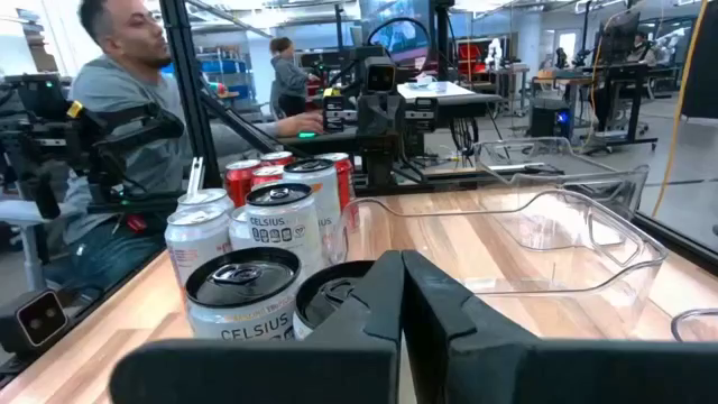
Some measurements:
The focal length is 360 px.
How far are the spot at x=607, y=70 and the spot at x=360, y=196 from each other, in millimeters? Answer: 4483 mm
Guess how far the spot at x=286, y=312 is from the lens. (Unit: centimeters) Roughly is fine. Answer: 18 cm
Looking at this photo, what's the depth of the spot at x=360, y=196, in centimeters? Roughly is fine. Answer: 77 cm
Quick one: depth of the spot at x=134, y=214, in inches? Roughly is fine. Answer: 31 in
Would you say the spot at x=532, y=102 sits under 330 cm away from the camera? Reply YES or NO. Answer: NO
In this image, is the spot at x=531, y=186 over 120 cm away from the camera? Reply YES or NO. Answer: NO
